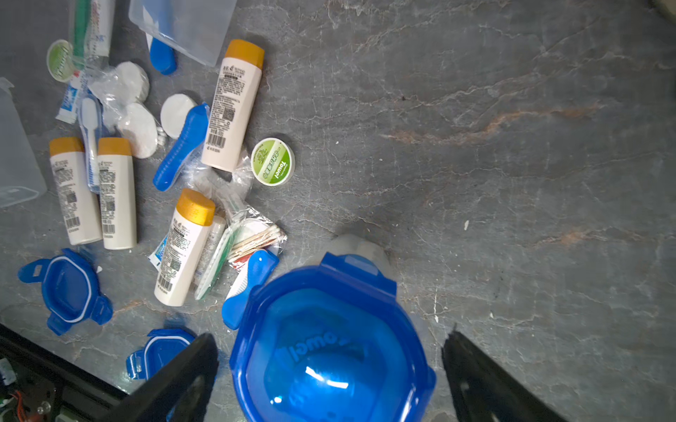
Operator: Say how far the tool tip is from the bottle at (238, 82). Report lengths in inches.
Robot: Distance is 9.1 inches.
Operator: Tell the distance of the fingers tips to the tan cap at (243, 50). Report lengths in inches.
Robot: Around 9.9 inches, I'd say.
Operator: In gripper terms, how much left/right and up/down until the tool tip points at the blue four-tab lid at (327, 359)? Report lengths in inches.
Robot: 0.1 inches to the left and 0.3 inches down should do it.
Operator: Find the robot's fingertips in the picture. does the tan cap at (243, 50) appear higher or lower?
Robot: The tan cap at (243, 50) is higher in the picture.
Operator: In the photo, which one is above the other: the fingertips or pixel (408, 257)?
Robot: Pixel (408, 257) appears above the fingertips in the photo.
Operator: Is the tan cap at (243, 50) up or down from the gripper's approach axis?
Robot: To aim directly at the tan cap at (243, 50), the end effector must shift, in its own frame, up.
